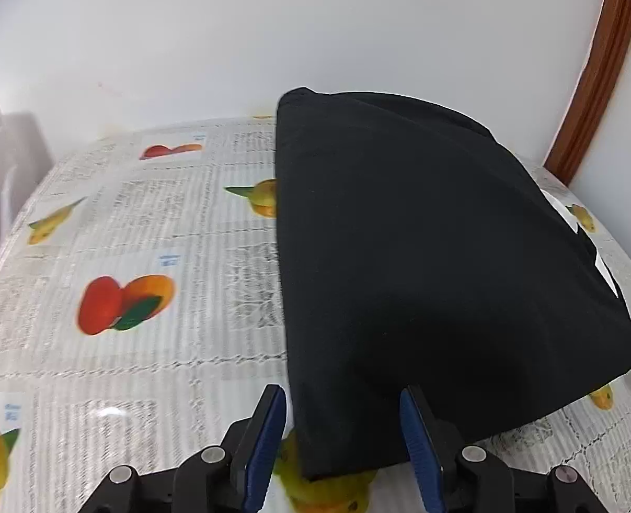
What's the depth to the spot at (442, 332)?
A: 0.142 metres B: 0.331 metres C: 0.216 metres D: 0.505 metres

A

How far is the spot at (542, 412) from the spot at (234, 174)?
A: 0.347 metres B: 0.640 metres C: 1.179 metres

A

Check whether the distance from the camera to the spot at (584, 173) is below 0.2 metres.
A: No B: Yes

A

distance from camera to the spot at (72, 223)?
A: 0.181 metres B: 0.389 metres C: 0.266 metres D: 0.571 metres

C

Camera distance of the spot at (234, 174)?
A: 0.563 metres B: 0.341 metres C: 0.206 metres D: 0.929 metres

B

